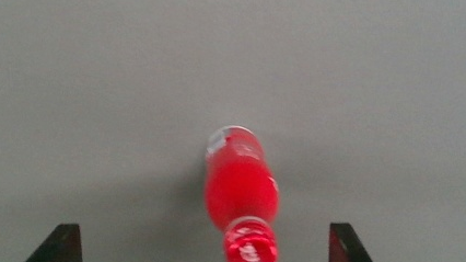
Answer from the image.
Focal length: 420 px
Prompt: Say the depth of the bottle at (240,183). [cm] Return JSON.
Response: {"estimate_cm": 27.7}

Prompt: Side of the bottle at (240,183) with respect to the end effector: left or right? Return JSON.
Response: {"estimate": "right"}

